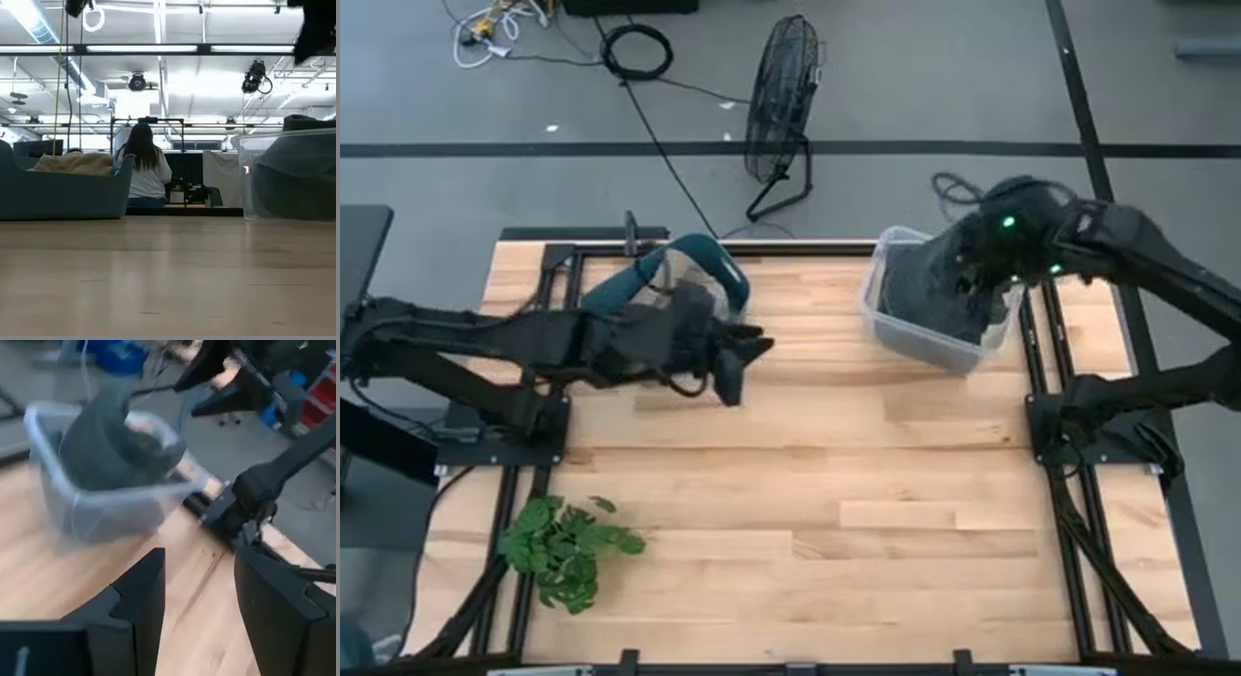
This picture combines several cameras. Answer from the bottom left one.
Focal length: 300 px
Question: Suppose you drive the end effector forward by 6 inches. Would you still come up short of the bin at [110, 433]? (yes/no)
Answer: Yes.

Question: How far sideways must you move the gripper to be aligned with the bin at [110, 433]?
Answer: 10.0 centimeters to the left.

